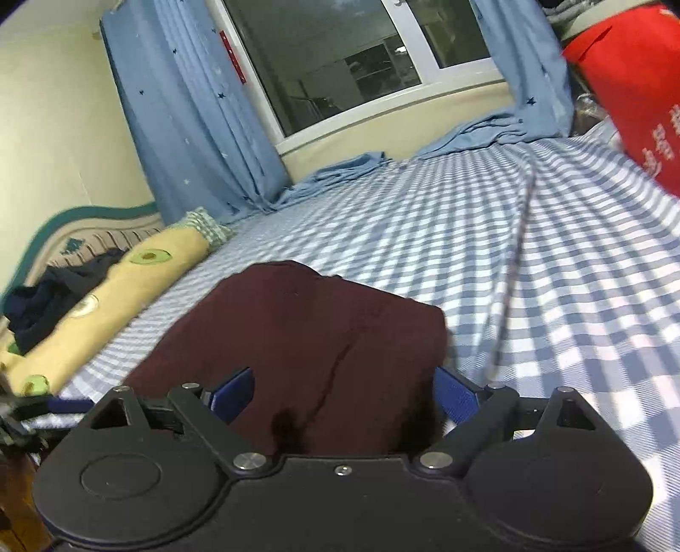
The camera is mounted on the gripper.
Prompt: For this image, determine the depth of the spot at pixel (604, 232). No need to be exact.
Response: 26cm.

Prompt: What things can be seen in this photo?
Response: There is a bed with a checked sheet, a dark brown folded cloth, a yellow pillow, blue curtains, a window, a red bag-like item and a black gripper.

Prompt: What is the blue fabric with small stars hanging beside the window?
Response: It is a curtain.

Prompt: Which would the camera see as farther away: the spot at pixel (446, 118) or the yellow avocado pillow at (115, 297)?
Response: The spot at pixel (446, 118).

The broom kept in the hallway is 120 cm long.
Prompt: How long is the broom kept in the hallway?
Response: The broom is 120 cm long.

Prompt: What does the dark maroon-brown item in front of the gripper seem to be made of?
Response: Soft fabric

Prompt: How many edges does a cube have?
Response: A cube has 12 edges.

